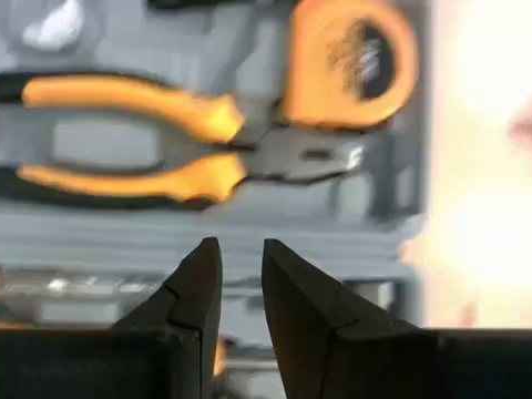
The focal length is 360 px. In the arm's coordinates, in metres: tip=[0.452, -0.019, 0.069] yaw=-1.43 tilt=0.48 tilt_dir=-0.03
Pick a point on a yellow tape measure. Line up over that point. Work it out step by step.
Yellow tape measure: pixel (350, 61)
Going straight down, the gripper lands at: (234, 255)
Error right in the image: about 0.052 m
Error up in the image: about 0.084 m
Image right, in the arm's axes = (cos(yaw), sin(yaw)) = (cos(-1.43), sin(-1.43)) = (0.140, -0.990)
Image up, in the arm's axes = (-sin(yaw), cos(yaw)) = (0.990, 0.140)
Move = error right * image right + error up * image up = 0.052 * (0.140, -0.990) + 0.084 * (0.990, 0.140) = (0.090, -0.040) m
Goal = tip + move = (0.452, -0.019) + (0.090, -0.040) = (0.542, -0.059) m
Length of the move = sqrt(0.090^2 + (-0.040)^2) = 0.098 m
Lined up already (within 0.02 m)? 0.098 >= 0.02, so no
